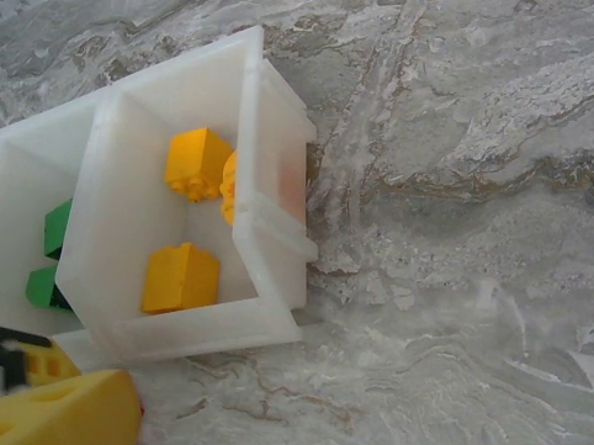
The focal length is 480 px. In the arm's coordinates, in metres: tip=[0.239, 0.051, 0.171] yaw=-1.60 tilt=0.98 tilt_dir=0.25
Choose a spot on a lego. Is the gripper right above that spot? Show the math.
Lego: pixel (183, 279)
Spot straight below the gripper: (506, 427)
Offset right in the image ≈ -0.174 m
Offset up in the image ≈ 0.087 m
Image right, in the arm's axes = (cos(yaw), sin(yaw)) = (cos(-1.60), sin(-1.60)) = (-0.029, -1.000)
Image up, in the arm's axes = (-sin(yaw), cos(yaw)) = (1.000, -0.029)
Move = offset right × image right + offset up × image up = -0.174 × (-0.029, -1.000) + 0.087 × (1.000, -0.029) = (0.092, 0.171) m
Goal = tip + move = (0.239, 0.051) + (0.092, 0.171) = (0.331, 0.222) m
Distance to move = √(0.092² + 0.171²) = 0.194 m
Lined up (within 0.02 m)? 0.194 ≥ 0.02, so no
